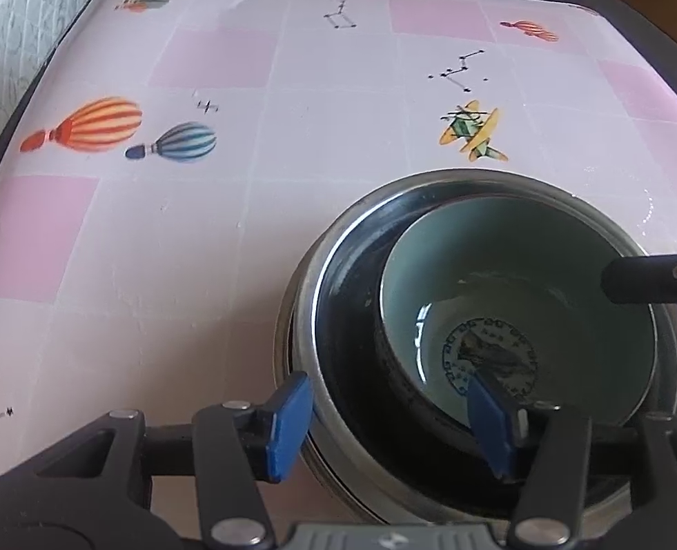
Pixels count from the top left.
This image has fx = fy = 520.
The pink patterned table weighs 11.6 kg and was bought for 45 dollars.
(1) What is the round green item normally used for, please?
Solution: Holding or serving food
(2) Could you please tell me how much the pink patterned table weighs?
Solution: The table weighs 11.6 kg.
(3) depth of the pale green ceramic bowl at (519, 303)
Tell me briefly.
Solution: The depth of the pale green ceramic bowl at (519, 303) is 23 cm.
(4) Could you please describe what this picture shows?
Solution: A gripper with blue fingertips reaches over a pale green bowl nested in shiny metal bowlware, on a pink and white surface printed with balloons and a plane.
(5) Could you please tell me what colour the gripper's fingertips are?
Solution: Blue
